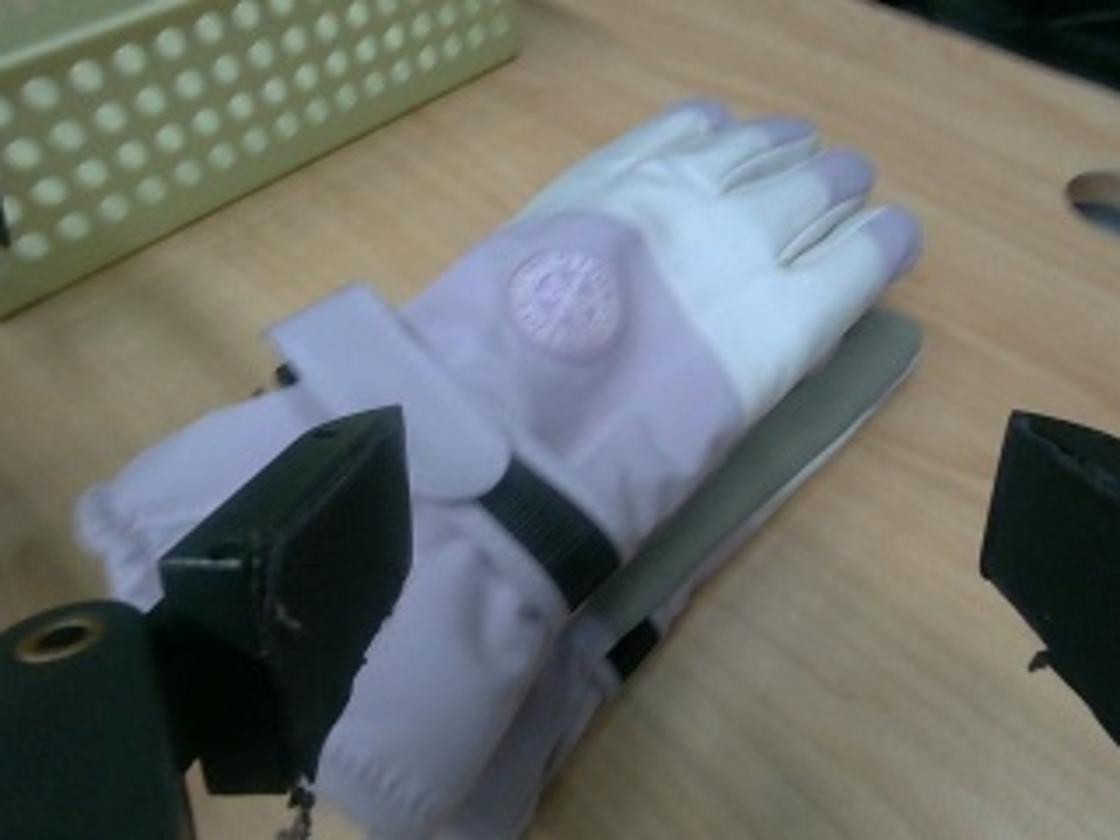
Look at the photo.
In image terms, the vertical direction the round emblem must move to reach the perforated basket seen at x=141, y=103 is up.
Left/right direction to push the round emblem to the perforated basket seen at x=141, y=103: left.
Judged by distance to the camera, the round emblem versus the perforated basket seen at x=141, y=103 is closer.
